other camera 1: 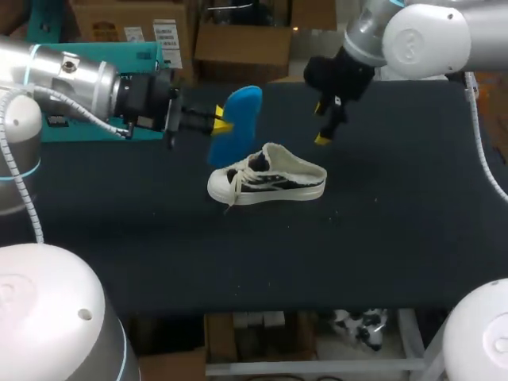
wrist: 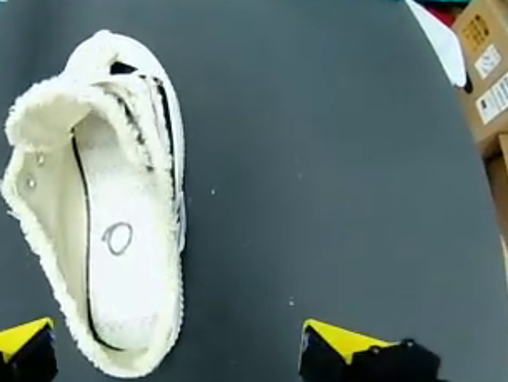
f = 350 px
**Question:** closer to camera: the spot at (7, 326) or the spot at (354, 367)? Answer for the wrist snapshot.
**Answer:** spot at (354, 367)

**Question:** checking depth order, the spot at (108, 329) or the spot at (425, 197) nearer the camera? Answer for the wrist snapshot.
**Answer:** spot at (108, 329)

